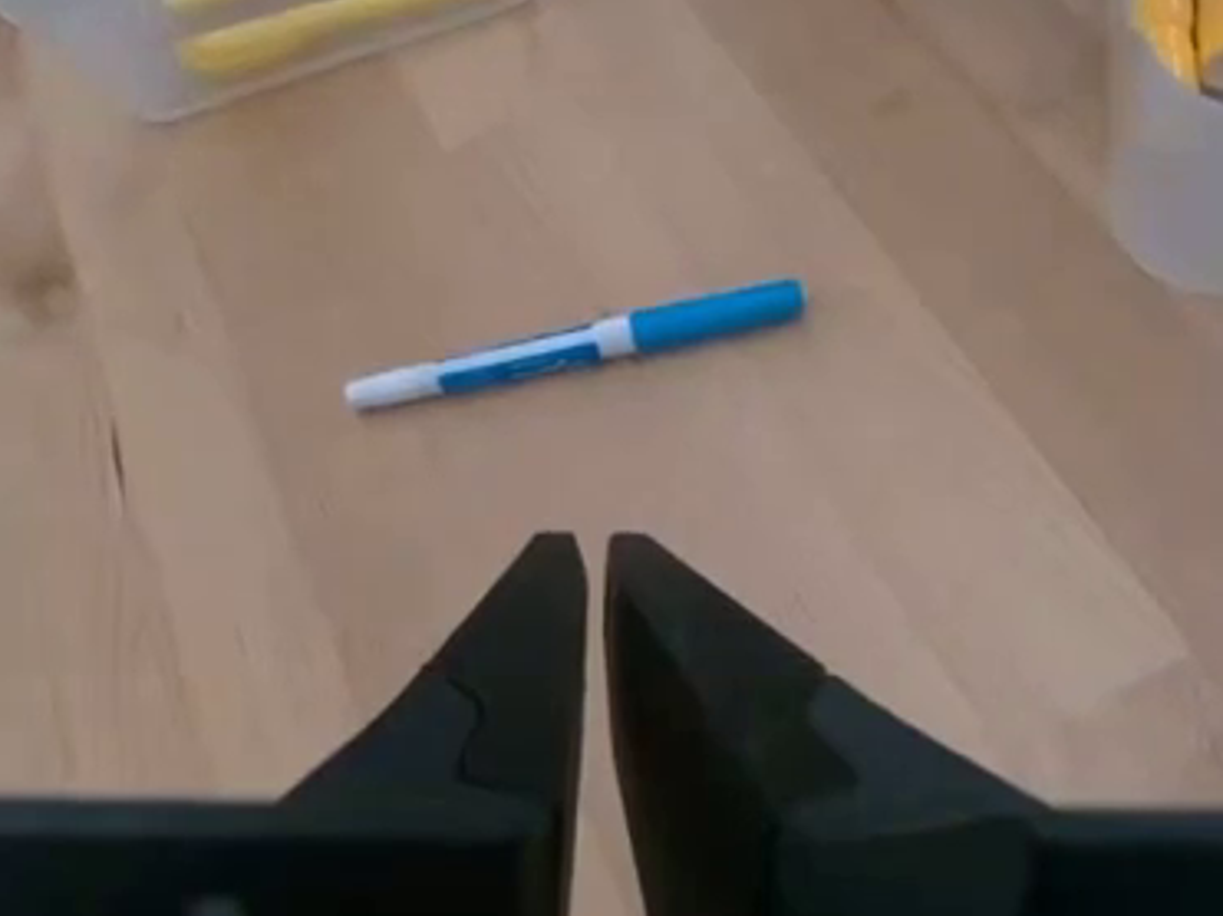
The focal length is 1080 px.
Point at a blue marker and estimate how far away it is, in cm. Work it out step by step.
Pixel: (664, 327)
Opposite edges: (347, 399), (804, 296)
Span in the image = √((804 − 347)² + (399 − 296)²) = 468 px
Real span ≈ 13.6 cm
Depth = focal length × real span / span in the image = 1080 × 13.6 / 468 = 31.4 cm
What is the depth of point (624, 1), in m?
0.359
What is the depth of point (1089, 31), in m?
0.300
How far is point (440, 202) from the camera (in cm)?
35.3
